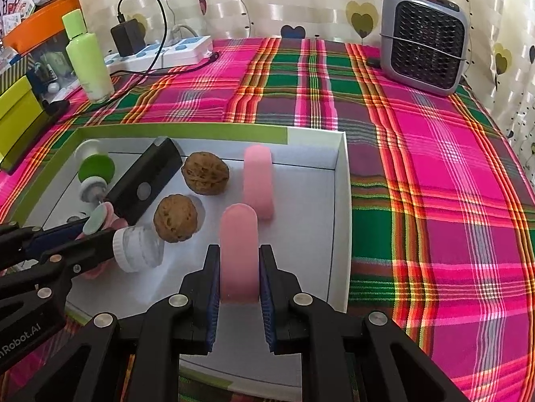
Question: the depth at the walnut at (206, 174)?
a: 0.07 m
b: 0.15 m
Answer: b: 0.15 m

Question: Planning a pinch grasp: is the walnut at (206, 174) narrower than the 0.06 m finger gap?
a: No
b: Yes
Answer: b: Yes

